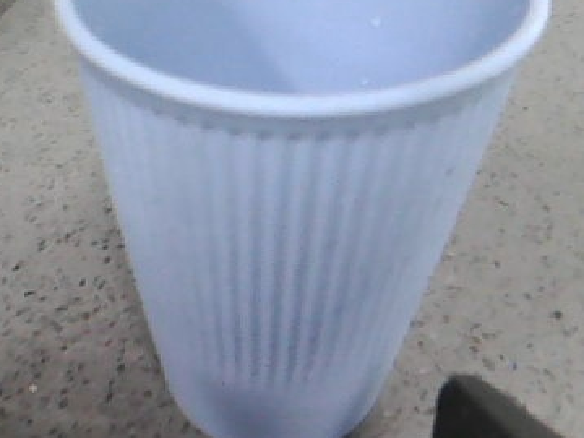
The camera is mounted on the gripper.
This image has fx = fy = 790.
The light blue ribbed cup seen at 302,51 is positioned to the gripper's right.
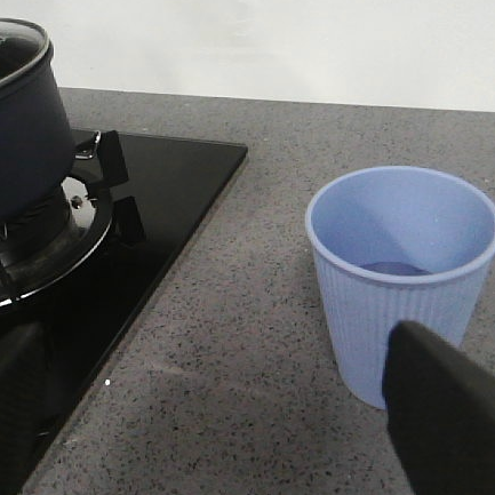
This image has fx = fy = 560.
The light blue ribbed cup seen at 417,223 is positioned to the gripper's right.
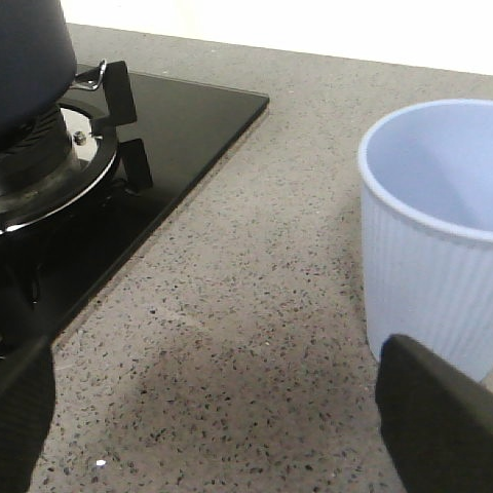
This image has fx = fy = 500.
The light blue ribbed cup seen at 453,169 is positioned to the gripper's right.
